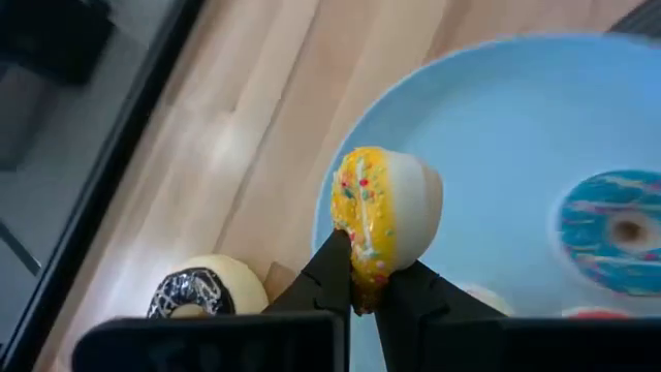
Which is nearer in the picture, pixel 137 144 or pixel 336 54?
pixel 336 54

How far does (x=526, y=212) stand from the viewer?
0.501 feet

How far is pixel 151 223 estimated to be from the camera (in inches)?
10.48

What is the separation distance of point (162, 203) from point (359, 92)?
17.8cm

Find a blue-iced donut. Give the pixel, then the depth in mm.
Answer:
[614,229], 128 mm

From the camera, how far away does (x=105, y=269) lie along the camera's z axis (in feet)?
0.905

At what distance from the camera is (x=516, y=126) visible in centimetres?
16.3

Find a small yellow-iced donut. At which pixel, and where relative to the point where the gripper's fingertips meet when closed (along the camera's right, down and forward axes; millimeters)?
(377,219), offset (0, -12, -31)

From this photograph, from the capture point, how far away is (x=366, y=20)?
0.225 metres

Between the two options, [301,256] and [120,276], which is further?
[120,276]

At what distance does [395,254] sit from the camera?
78mm

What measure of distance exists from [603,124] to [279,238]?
0.176 m

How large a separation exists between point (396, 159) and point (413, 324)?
39 mm

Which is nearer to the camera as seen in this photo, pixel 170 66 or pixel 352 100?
pixel 352 100

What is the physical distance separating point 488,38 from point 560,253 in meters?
0.120

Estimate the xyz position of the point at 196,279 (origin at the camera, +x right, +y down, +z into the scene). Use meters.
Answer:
(-0.079, 0.052, 0.194)

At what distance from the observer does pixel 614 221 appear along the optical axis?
12.9cm

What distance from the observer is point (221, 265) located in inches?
7.71

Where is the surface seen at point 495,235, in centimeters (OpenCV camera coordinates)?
(7.6, 2.2, 15.6)
